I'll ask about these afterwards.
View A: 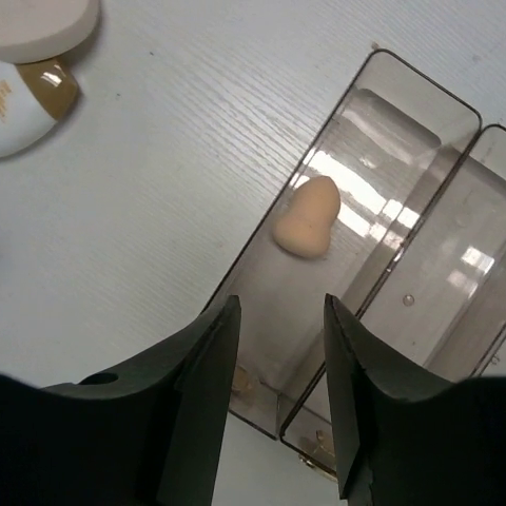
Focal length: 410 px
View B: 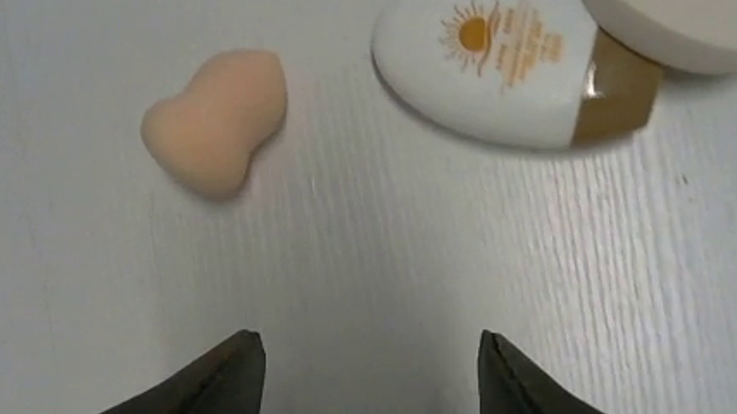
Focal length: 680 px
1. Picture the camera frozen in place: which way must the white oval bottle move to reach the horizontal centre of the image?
left
